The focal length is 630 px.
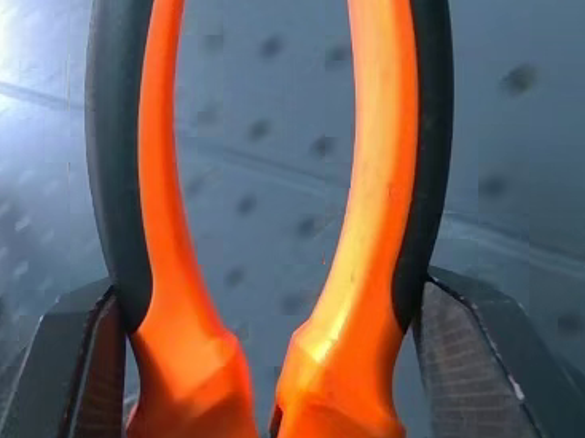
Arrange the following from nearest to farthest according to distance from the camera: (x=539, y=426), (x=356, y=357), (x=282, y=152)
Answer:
1. (x=539, y=426)
2. (x=356, y=357)
3. (x=282, y=152)

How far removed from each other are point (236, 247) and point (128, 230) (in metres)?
0.115

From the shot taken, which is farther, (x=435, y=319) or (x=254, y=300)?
(x=254, y=300)

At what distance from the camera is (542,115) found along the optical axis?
0.459ft

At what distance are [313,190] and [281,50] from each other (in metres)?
0.041

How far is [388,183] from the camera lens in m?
0.087

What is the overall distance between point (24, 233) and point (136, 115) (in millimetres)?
239

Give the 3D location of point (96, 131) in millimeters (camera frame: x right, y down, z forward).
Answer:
(-26, -12, 82)

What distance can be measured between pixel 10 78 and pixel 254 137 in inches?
6.39

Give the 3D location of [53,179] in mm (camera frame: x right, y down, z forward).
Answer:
(-106, -18, 269)

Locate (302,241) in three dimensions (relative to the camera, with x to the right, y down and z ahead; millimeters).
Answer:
(2, 7, 181)

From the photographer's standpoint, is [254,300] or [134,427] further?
[254,300]

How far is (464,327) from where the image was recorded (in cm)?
8.3

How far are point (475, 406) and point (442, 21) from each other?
0.168 ft

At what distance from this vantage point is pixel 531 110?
0.463 feet

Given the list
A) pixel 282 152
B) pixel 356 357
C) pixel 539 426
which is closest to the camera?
pixel 539 426

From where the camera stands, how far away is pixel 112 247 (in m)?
0.084

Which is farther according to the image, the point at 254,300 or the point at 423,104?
the point at 254,300

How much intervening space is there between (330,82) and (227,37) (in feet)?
0.136

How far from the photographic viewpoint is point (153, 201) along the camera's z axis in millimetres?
82

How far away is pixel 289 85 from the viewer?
17.8 centimetres

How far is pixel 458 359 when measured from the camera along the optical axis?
85 millimetres

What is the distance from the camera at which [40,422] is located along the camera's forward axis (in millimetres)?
62
